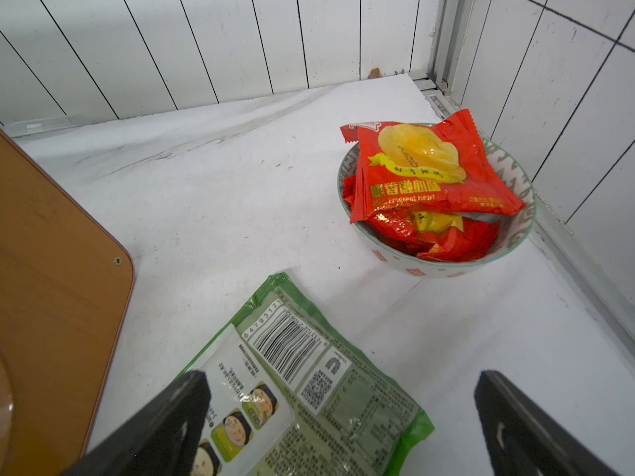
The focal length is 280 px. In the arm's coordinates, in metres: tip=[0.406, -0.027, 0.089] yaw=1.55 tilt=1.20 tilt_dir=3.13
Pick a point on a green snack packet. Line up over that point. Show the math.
Green snack packet: at (312, 375)
Where the gripper would land: (349, 421)
Gap right in the image: about -0.020 m
Gap up in the image: about 0.020 m
Image right, in the arm's axes = (cos(yaw), sin(yaw)) = (cos(1.55), sin(1.55)) = (0.021, 1.000)
Image up, in the arm's axes = (-sin(yaw), cos(yaw)) = (-1.000, 0.021)
Move = gap right * image right + gap up * image up = -0.020 * (0.021, 1.000) + 0.020 * (-1.000, 0.021) = (-0.020, -0.020) m
Goal = tip + move = (0.406, -0.027) + (-0.020, -0.020) = (0.386, -0.047) m
Distance to move = sqrt((-0.020)^2 + (-0.020)^2) = 0.028 m
Lined up before moving (within 0.02 m)? 0.028 >= 0.02, so no
